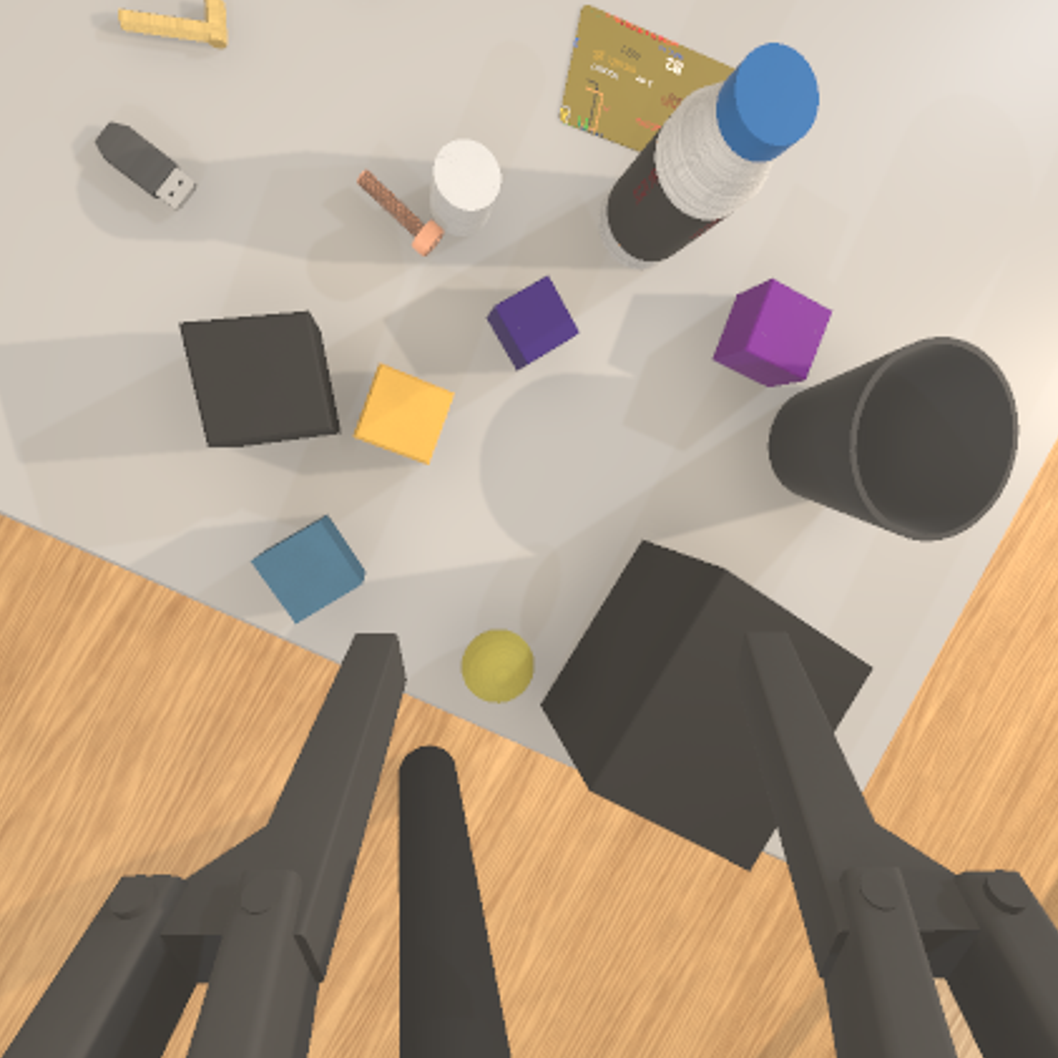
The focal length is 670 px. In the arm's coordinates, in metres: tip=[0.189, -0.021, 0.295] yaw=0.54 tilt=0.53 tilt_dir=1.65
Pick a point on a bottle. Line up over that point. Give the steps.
Bottle: pixel (709, 157)
Where the gripper would land: (460, 528)
Error right in the image ≈ 0.080 m
Error up in the image ≈ 0.140 m
Image right, in the arm's axes = (cos(yaw), sin(yaw)) = (cos(0.54), sin(0.54)) = (0.858, 0.514)
Image up, in the arm's axes = (-sin(yaw), cos(yaw)) = (-0.514, 0.858)
Move = error right · image right + error up · image up = 0.080 · (0.858, 0.514) + 0.140 · (-0.514, 0.858) = (-0.003, 0.161) m
Target = tip + move = (0.189, -0.021) + (-0.003, 0.161) = (0.186, 0.140) m
Length of the move = √((-0.003)² + 0.161²) = 0.161 m
Already lined up (within 0.02 m)? 0.161 ≥ 0.02, so no
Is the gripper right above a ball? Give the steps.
Ball: pixel (498, 667)
Where the gripper would land: (460, 528)
Error right in the image ≈ 0.013 m
Error up in the image ≈ -0.062 m
Image right, in the arm's axes = (cos(yaw), sin(yaw)) = (cos(0.54), sin(0.54)) = (0.858, 0.514)
Image up, in the arm's axes = (-sin(yaw), cos(yaw)) = (-0.514, 0.858)
Move = error right · image right + error up · image up = 0.013 · (0.858, 0.514) + (-0.062) · (-0.514, 0.858) = (0.043, -0.047) m
Target = tip + move = (0.189, -0.021) + (0.043, -0.047) = (0.232, -0.068) m
Length of the move = √(0.043² + (-0.047)²) = 0.064 m
Lined up (within 0.02 m)? 0.064 ≥ 0.02, so no
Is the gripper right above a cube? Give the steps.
Cube: pixel (310, 569)
Where the gripper would land: (460, 528)
Error right in the image ≈ -0.067 m
Error up in the image ≈ -0.012 m
Image right, in the arm's axes = (cos(yaw), sin(yaw)) = (cos(0.54), sin(0.54)) = (0.858, 0.514)
Image up, in the arm's axes = (-sin(yaw), cos(yaw)) = (-0.514, 0.858)
Move = error right · image right + error up · image up = -0.067 · (0.858, 0.514) + (-0.012) · (-0.514, 0.858) = (-0.051, -0.045) m
Target = tip + move = (0.189, -0.021) + (-0.051, -0.045) = (0.138, -0.066) m
Length of the move = √((-0.051)² + (-0.045)²) = 0.068 m
Lined up (within 0.02 m)? 0.068 ≥ 0.02, so no
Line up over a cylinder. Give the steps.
Cylinder: pixel (463, 187)
Where the gripper would land: (460, 528)
Error right in the image ≈ 0.002 m
Error up in the image ≈ 0.147 m
Image right, in the arm's axes = (cos(yaw), sin(yaw)) = (cos(0.54), sin(0.54)) = (0.858, 0.514)
Image up, in the arm's axes = (-sin(yaw), cos(yaw)) = (-0.514, 0.858)
Move = error right · image right + error up · image up = 0.002 · (0.858, 0.514) + 0.147 · (-0.514, 0.858) = (-0.074, 0.127) m
Target = tip + move = (0.189, -0.021) + (-0.074, 0.127) = (0.115, 0.106) m
Length of the move = √((-0.074)² + 0.127²) = 0.147 m
Already lined up (within 0.02 m)? 0.147 ≥ 0.02, so no
